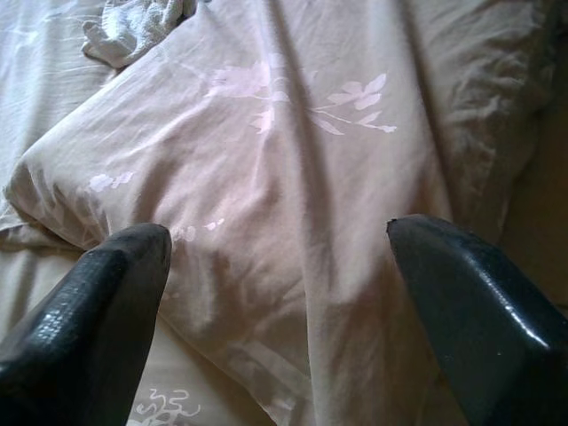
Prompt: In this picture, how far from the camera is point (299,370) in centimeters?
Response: 13.5 cm

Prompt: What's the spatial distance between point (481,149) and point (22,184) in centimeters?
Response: 26.1 cm

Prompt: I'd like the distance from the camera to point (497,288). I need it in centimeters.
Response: 6.1 cm

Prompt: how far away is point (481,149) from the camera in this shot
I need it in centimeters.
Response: 16.6 cm

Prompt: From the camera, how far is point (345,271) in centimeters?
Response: 12.9 cm

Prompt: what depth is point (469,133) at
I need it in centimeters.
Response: 16.7 cm

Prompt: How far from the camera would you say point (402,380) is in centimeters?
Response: 12.4 cm

